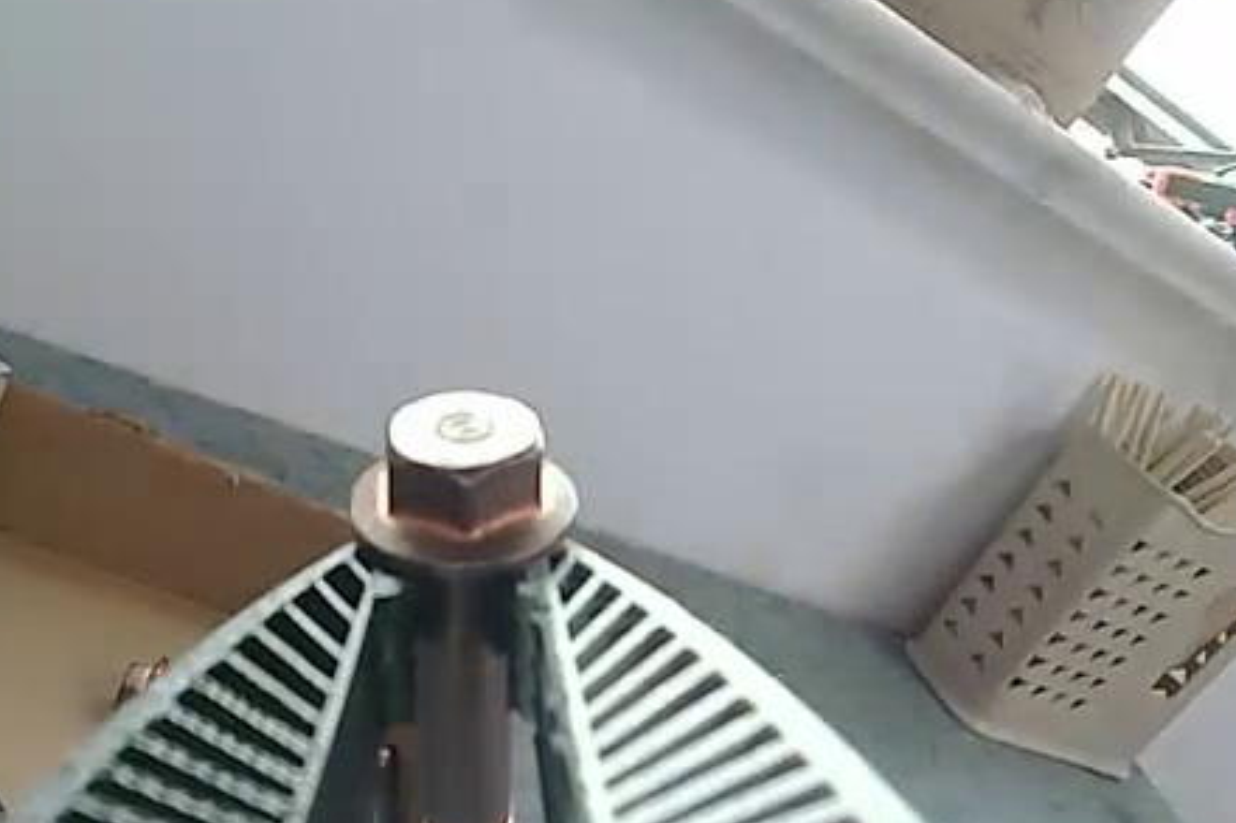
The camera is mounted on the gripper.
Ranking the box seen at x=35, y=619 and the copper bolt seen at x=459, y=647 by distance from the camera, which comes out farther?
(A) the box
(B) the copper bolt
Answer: (A)
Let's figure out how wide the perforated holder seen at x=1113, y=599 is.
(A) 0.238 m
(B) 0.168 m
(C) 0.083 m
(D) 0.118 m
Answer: (D)
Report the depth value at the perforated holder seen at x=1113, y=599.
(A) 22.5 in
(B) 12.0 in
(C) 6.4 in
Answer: (A)
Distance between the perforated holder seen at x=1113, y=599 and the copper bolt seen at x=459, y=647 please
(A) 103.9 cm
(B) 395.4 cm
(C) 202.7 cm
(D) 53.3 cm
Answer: (D)
